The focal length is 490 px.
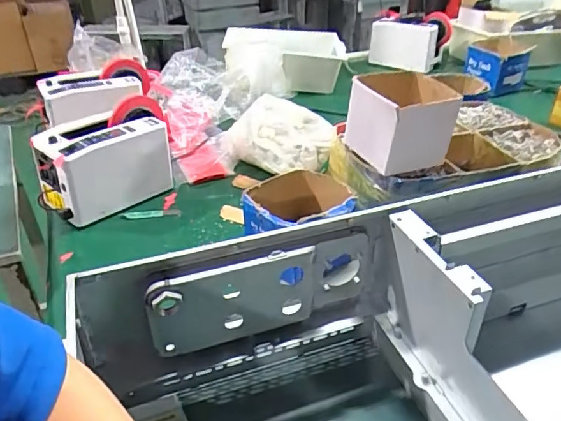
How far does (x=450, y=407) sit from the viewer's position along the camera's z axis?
0.515 meters

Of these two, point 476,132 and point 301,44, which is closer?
point 476,132

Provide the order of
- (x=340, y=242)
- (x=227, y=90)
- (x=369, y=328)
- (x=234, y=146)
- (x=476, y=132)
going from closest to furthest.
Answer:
(x=340, y=242), (x=369, y=328), (x=476, y=132), (x=234, y=146), (x=227, y=90)

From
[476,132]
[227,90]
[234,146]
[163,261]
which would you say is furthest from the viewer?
[227,90]

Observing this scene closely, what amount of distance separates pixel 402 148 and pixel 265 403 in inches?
16.82

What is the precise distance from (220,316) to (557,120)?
110.4cm

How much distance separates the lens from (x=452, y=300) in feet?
1.955

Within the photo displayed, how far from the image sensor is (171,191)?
98.0cm

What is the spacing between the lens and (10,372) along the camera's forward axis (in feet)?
0.890

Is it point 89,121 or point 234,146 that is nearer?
point 89,121

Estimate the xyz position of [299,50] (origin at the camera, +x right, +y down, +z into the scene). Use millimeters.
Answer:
(54, -449, 1382)

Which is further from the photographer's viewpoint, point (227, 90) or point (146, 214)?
point (227, 90)

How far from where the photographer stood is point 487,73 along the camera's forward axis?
1.416 m

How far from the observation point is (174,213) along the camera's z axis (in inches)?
36.73

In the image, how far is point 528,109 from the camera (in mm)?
1494

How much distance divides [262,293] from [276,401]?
15.5 centimetres

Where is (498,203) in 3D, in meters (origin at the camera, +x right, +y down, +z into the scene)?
(0.295, -0.010, 0.666)

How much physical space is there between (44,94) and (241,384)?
817 mm

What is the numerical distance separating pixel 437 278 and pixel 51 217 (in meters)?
0.677

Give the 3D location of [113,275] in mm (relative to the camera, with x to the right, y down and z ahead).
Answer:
(-166, 65, 495)

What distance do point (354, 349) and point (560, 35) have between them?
1.460 meters

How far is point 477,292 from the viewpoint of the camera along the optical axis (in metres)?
0.464

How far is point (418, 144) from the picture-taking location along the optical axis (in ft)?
2.550
